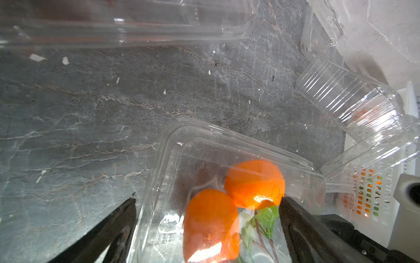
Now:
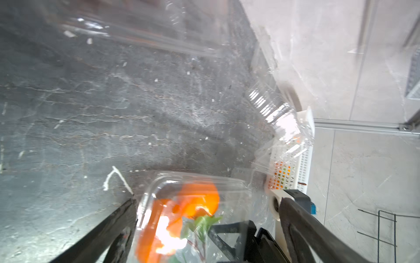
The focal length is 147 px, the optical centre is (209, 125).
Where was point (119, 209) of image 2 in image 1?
on the gripper
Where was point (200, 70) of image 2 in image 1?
[227, 65]
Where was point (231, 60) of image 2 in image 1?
[271, 41]
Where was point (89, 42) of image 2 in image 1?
[65, 62]
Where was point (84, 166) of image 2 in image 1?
[81, 221]
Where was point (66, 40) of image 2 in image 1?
[34, 66]
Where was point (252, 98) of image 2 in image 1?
[308, 88]
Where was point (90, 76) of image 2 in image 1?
[73, 107]
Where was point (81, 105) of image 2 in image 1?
[67, 145]
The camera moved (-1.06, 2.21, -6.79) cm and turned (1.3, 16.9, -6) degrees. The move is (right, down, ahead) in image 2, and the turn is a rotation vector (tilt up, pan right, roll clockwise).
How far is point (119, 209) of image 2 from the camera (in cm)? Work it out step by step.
Match in image 1: it moves with the camera, so can't triangulate
Depth ≈ 8.1 cm
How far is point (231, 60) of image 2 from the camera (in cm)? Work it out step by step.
Match in image 1: (271, 41)
Lens distortion: small, but non-square pixels can throw off triangulation
Depth ≈ 31.7 cm
